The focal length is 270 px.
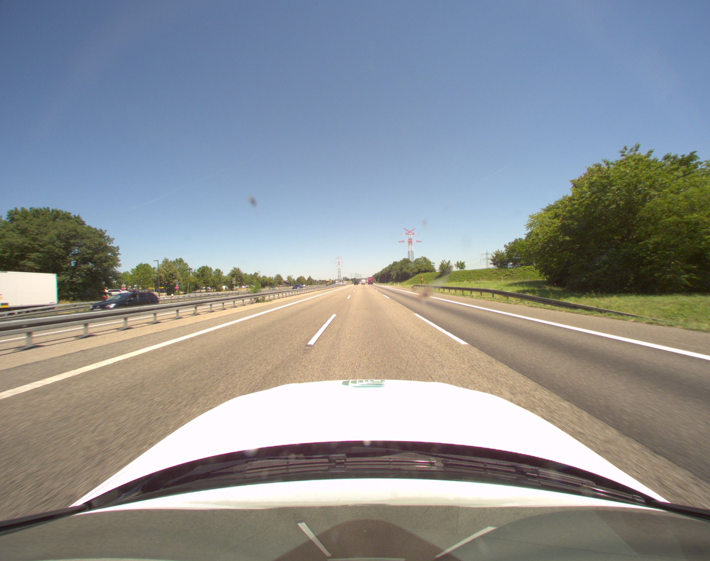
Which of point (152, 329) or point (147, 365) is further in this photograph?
point (152, 329)

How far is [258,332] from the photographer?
26.3 feet

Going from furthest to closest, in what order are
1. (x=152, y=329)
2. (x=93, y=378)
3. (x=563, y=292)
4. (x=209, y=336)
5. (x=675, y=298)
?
(x=563, y=292) → (x=675, y=298) → (x=152, y=329) → (x=209, y=336) → (x=93, y=378)

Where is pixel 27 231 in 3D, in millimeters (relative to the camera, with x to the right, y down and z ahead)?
(-46762, -6619, 37405)

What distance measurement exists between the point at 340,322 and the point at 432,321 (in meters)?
3.46

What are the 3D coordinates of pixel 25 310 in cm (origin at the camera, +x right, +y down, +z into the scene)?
(-2629, 245, 2085)

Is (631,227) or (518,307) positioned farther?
(631,227)

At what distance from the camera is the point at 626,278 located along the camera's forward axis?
54.5 feet

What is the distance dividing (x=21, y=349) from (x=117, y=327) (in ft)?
12.0

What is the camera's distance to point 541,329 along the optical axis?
25.6ft

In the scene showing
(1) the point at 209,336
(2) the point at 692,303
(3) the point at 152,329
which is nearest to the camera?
(1) the point at 209,336

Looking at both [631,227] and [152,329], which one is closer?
[152,329]

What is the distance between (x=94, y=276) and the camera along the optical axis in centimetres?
4568

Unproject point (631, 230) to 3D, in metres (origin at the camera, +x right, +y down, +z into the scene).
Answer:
(17.28, -3.02, 16.92)

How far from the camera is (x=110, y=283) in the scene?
156 ft

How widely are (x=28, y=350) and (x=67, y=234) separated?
161 feet

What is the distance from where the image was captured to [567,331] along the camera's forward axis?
7.42 metres

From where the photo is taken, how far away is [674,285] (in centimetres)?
1559

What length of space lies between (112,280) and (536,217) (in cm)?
6363

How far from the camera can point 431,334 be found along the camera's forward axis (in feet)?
24.4

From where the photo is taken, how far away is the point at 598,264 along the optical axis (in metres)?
16.5

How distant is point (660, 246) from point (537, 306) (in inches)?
468

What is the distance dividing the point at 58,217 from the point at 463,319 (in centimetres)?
6382
